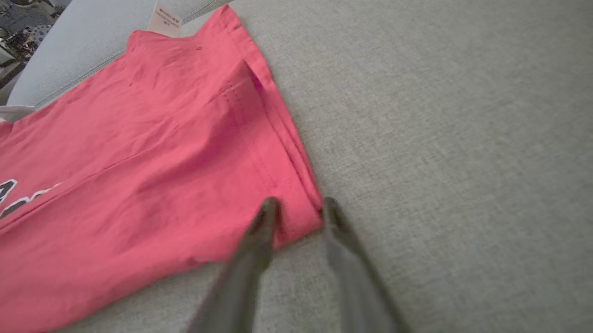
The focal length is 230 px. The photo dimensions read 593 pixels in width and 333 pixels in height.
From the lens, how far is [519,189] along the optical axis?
9.1 cm

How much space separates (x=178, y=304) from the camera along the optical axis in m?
0.102

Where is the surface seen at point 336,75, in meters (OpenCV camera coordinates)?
(0.024, -0.068, 0.141)

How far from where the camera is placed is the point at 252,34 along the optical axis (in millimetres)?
190

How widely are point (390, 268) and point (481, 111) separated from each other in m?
0.089

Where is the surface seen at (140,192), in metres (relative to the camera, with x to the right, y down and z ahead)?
(-0.085, 0.004, 0.123)

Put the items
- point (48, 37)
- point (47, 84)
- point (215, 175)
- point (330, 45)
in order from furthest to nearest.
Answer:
1. point (48, 37)
2. point (47, 84)
3. point (330, 45)
4. point (215, 175)

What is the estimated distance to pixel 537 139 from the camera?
0.097 m

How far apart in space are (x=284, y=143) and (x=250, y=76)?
51 millimetres

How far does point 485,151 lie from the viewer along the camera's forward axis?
0.328ft

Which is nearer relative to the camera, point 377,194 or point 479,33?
point 377,194

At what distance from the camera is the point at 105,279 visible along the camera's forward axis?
0.109 metres

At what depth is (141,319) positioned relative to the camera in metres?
0.104

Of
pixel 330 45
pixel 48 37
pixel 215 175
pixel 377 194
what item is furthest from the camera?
pixel 48 37

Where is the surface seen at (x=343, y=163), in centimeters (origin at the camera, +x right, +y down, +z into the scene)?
(2.3, -1.1, 11.2)

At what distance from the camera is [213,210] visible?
116 millimetres

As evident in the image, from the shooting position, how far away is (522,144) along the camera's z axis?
9.8 centimetres

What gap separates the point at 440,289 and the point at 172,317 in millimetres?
112

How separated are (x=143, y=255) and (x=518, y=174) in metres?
0.174

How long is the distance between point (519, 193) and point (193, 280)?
14.6 centimetres

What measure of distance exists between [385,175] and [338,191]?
2.3 centimetres

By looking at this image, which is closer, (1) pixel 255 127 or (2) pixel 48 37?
(1) pixel 255 127

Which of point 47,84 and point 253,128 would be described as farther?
point 47,84
